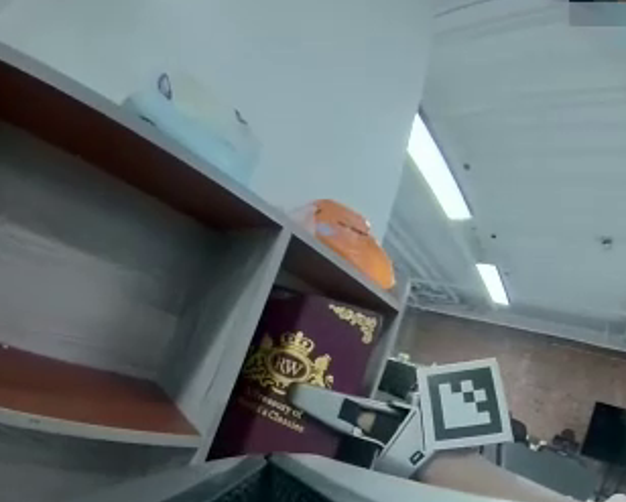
### How far apart are the spot at pixel 431,108 and the spot at pixel 90,462 in real space, point to point in metres? Tell me briefly.
That's roughly 2.455 metres.

### Camera-to-book range in metres? Tell me briefly.
Somewhere near 0.290 metres.

### What's the distance to the spot at pixel 314,122 from the camera position in metres? Tell me briefly.
0.499 metres.

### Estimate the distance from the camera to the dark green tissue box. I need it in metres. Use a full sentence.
The camera can't see the dark green tissue box from here.

